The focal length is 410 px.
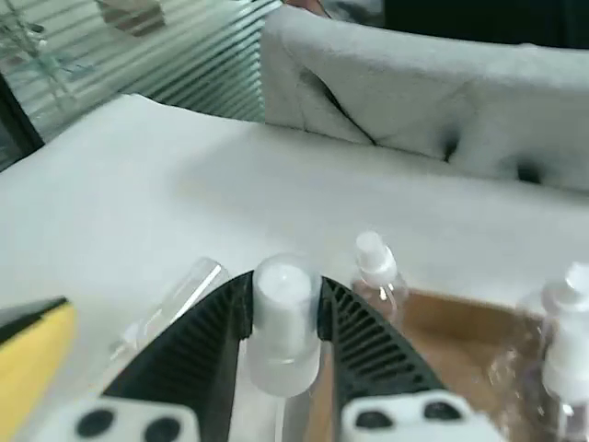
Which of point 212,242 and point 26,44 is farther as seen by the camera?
point 26,44

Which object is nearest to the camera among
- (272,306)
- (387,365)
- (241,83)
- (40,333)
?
(387,365)

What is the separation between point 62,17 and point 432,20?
1.647ft

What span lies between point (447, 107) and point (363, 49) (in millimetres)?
79

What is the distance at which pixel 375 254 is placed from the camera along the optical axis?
0.757 feet

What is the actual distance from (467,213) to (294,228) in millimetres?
171

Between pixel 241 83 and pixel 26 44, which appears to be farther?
pixel 241 83

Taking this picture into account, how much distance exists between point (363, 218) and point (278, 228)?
89 mm

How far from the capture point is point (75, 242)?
47.0 cm

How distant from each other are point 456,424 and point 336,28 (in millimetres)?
314

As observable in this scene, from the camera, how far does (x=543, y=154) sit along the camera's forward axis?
1.131 ft

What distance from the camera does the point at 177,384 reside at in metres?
0.084

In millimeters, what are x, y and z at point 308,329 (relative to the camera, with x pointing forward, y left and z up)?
(128, -2, -33)

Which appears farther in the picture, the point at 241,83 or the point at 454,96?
the point at 241,83

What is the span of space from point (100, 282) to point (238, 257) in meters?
0.144

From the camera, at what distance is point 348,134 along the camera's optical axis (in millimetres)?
465

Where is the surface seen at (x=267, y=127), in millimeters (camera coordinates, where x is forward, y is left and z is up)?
(548, 48, 124)

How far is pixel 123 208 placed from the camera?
498 mm

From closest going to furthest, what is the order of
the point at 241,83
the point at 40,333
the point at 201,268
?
the point at 40,333 < the point at 201,268 < the point at 241,83

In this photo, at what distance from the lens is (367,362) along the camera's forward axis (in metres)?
0.090

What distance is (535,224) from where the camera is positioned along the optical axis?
37.6 centimetres

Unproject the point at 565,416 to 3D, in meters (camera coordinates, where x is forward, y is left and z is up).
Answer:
(0.207, -0.131, -0.098)

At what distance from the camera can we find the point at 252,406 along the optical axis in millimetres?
323
